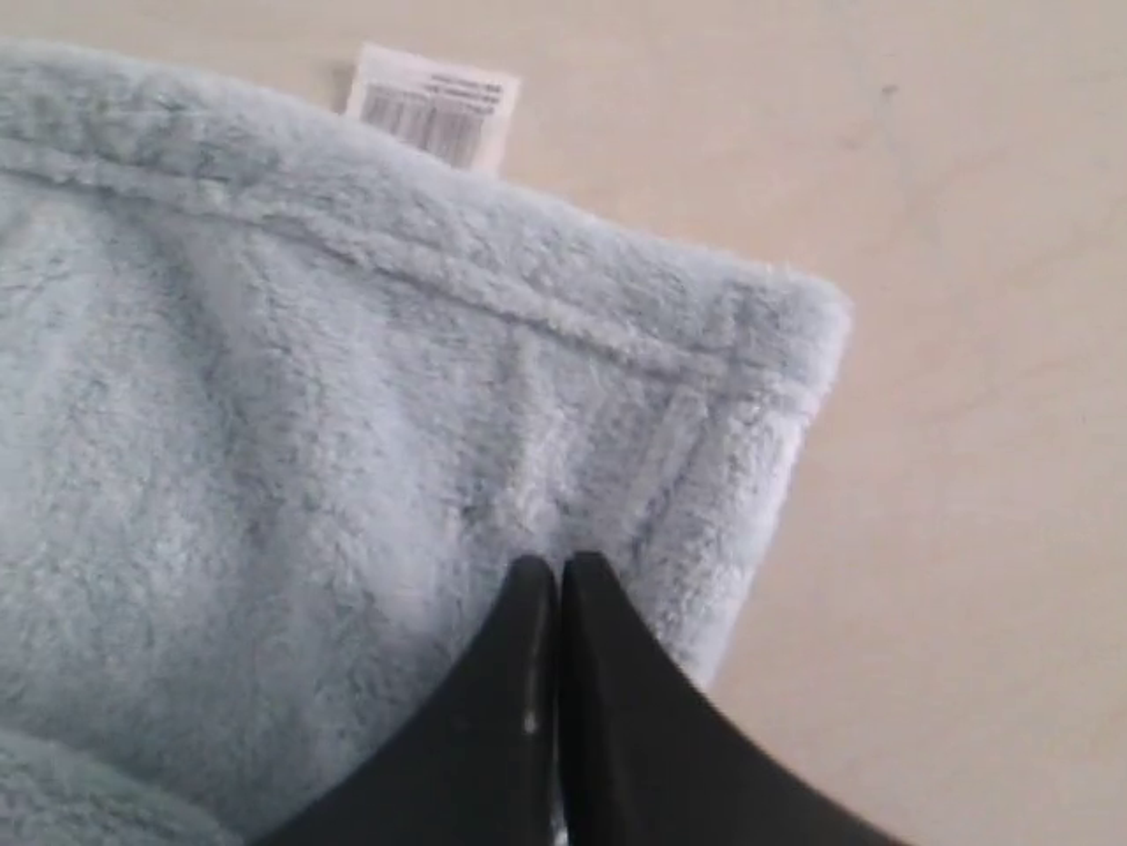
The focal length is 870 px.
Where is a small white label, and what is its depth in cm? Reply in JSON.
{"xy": [435, 103], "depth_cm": 16.0}
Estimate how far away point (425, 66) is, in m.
0.162
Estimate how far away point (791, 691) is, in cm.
13.8
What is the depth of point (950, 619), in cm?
13.9
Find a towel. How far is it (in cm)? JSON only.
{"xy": [317, 441], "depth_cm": 13.6}
